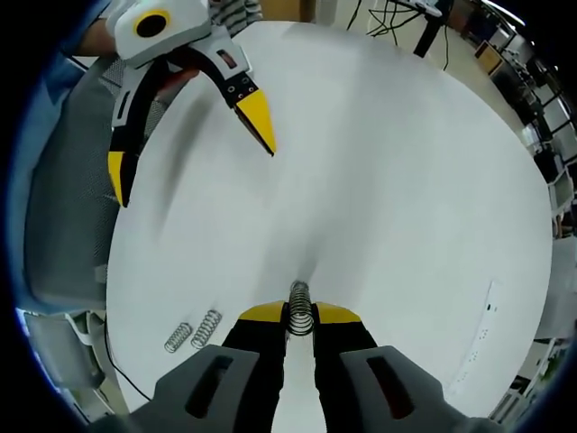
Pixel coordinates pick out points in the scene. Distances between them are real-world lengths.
Euclidean distance the spot at (358, 172) to the spot at (441, 297): 18 cm
depth to the spot at (416, 205): 18 cm
estimated 3D distance, the spot at (338, 270) to the spot at (416, 205): 11 cm
closer to camera (the spot at (401, 289) vs the spot at (410, 81)): the spot at (401, 289)
depth of the spot at (358, 172): 19 cm
range the spot at (306, 234) to the spot at (410, 81): 31 cm
the spot at (441, 297) z distance from camera: 16 cm
